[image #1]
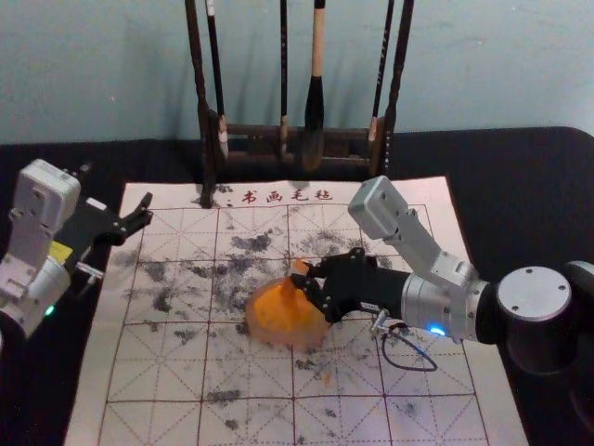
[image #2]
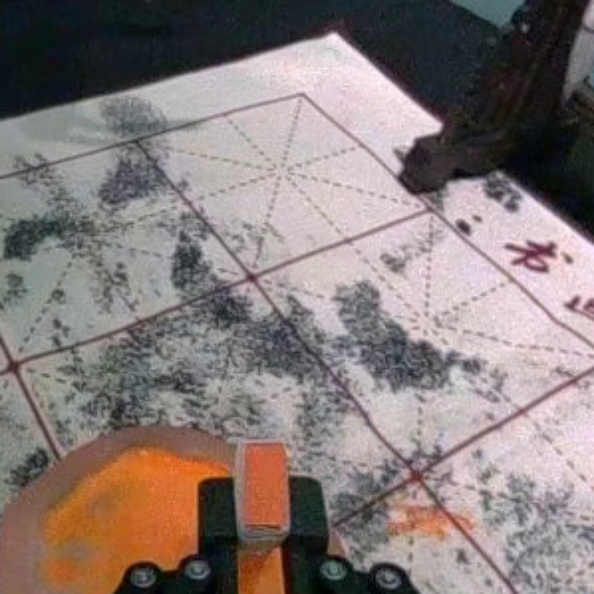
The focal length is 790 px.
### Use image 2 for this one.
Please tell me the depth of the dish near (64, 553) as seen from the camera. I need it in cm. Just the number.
21.3

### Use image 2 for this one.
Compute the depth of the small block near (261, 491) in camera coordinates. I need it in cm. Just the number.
13.9

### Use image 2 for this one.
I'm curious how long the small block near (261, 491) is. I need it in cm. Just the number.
1.7

